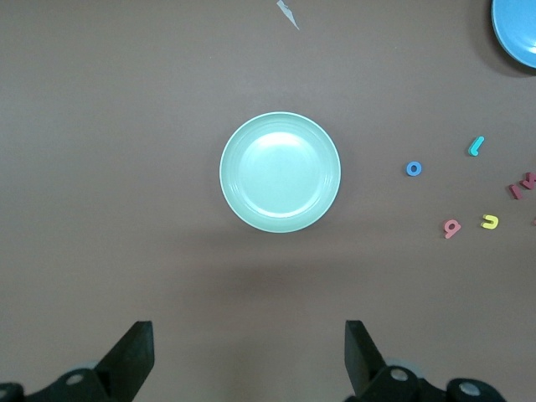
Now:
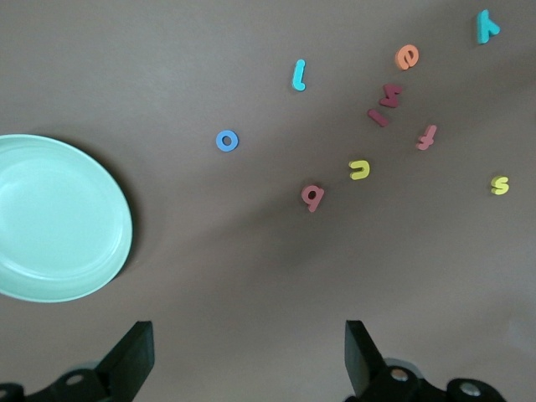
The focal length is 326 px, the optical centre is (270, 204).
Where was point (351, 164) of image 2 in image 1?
[485, 216]
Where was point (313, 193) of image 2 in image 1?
[453, 225]
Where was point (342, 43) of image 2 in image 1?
[512, 135]
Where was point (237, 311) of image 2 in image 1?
[363, 290]
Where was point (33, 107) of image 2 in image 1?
[308, 102]
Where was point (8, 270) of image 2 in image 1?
[240, 195]
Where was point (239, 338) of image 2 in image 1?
[354, 312]
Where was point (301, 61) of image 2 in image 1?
[482, 138]
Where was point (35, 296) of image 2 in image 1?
[249, 219]
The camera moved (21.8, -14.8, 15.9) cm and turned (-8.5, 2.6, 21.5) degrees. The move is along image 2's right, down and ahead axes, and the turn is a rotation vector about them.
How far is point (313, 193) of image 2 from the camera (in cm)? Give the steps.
In image 1: (453, 225)
Lens distortion: small
Without the rotation = (453, 225) rotated by (8.5, -2.6, -21.5) degrees = (423, 112)
Parallax in x = 423 - 313 = 110 px
Pixels from centre = 423 - 270 = 153 px
Depth = (focal length * move right - pixels from centre * move ahead) / parallax = (326 * 21.8 - 153 * 15.9) / 110 = (7106.8 - 2432.7) / 110 = 4674.1 / 110 = 42.5 cm
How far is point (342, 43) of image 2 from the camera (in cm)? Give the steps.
In image 1: (512, 135)
Lens distortion: small
Without the rotation = (512, 135) rotated by (8.5, -2.6, -21.5) degrees = (452, 1)
Parallax in x = 452 - 342 = 110 px
Pixels from centre = 452 - 270 = 182 px
Depth = (focal length * move right - pixels from centre * move ahead) / parallax = (326 * 21.8 - 182 * 15.9) / 110 = (7106.8 - 2893.8) / 110 = 4213 / 110 = 38.3 cm
